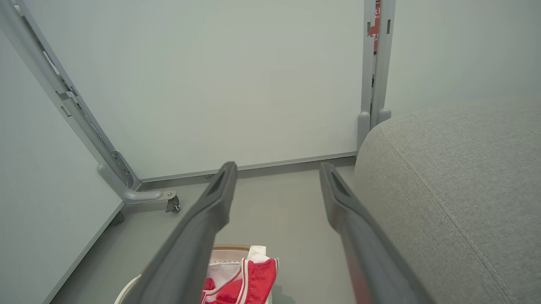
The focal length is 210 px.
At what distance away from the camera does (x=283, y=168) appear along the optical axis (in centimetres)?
94.2

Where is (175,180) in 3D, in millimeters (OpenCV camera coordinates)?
(-473, 64, 1006)

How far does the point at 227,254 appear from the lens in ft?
1.608

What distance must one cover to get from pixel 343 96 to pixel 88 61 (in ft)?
2.792

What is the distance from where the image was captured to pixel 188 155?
84.5 cm

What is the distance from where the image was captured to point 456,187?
10.08 inches

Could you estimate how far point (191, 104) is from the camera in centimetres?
72.3

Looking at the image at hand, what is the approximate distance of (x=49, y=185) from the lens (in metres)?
0.566

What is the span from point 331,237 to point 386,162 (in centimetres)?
32.9

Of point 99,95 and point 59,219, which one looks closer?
point 59,219

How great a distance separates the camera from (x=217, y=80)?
672 mm

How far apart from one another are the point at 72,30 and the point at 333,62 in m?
0.811

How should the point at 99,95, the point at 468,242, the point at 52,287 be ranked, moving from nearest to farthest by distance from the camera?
the point at 468,242 → the point at 52,287 → the point at 99,95

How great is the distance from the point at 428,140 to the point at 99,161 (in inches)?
38.58

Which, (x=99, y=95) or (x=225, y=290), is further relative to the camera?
(x=99, y=95)

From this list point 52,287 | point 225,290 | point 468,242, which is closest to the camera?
point 468,242

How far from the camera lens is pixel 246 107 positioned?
71.9 centimetres

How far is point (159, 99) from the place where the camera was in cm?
71.8

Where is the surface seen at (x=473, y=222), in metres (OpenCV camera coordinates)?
(0.228, 0.063, 0.220)

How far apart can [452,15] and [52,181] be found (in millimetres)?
1236

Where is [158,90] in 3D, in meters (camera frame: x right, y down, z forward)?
(-0.387, -0.262, 0.698)

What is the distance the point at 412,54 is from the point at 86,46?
1006 mm

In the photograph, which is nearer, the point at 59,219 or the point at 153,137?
the point at 59,219
